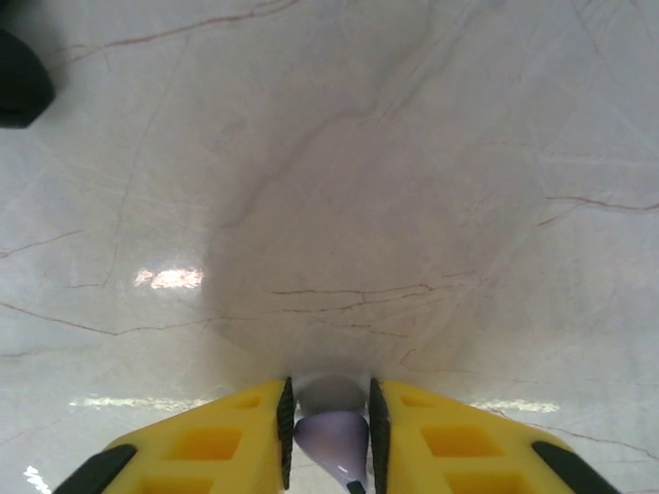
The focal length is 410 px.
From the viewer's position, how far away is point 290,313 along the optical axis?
0.269ft

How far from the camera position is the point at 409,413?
0.072 m

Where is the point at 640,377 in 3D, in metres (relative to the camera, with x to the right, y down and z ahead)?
(0.069, 0.028, 0.088)

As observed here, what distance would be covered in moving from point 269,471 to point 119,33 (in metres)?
0.072

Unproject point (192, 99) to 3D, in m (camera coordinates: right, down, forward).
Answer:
(-0.021, -0.024, 0.065)

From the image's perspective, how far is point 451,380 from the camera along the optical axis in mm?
89

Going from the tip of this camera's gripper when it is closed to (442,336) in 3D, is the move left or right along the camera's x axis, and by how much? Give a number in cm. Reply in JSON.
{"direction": "right", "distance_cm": 2.3}

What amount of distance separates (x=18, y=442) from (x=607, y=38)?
0.148 meters

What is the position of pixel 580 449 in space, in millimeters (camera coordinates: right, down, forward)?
(62, 49, 98)

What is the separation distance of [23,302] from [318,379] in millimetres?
63

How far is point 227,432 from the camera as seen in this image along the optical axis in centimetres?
6.9

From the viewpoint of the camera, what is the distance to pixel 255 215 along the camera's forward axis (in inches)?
2.88

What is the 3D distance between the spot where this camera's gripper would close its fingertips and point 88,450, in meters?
0.063

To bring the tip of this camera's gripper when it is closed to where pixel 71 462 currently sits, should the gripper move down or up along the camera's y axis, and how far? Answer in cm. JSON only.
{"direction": "down", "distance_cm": 2.0}

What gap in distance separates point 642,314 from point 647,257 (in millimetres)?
13

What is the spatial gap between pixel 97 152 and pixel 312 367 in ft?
0.194

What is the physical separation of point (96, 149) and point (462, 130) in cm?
6.2

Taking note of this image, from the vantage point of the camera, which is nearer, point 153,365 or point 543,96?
point 543,96

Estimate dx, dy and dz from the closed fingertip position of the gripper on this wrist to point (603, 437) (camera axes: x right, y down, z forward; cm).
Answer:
(6.5, 1.0, 0.3)

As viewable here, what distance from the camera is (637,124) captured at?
0.065 meters

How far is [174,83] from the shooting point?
6.4cm

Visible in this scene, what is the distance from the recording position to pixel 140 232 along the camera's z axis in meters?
0.075

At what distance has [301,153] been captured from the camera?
0.224 feet
